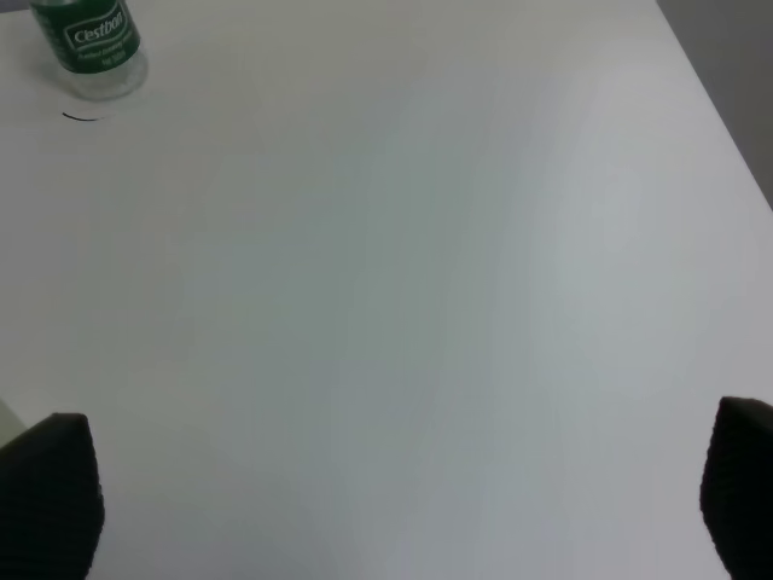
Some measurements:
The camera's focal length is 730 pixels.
Q1. The bottle at (86,42) is the target. How far do I shift sideways and vertically to align, in centimetres?
A1. You'd go 17.6 centimeters left and 3.8 centimeters up.

Q2. What is the projected distance from the fingertips to the bottle at (86,42) along the approach direction, in centimetres?
A2. About 38.3 centimeters along the axis.

